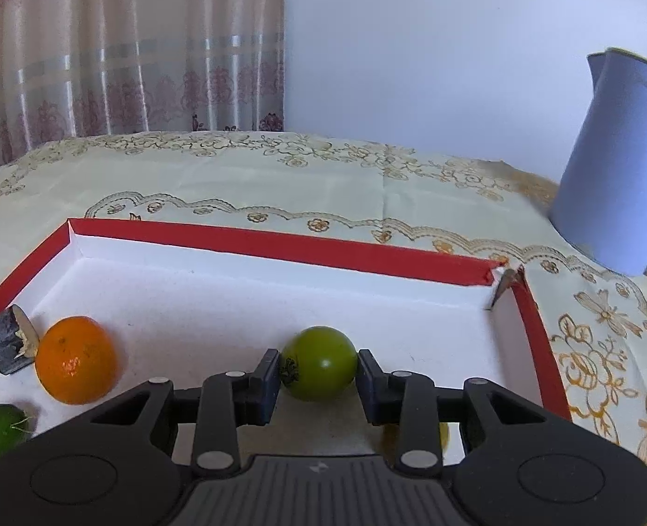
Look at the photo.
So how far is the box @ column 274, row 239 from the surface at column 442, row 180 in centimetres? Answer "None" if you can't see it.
26.8

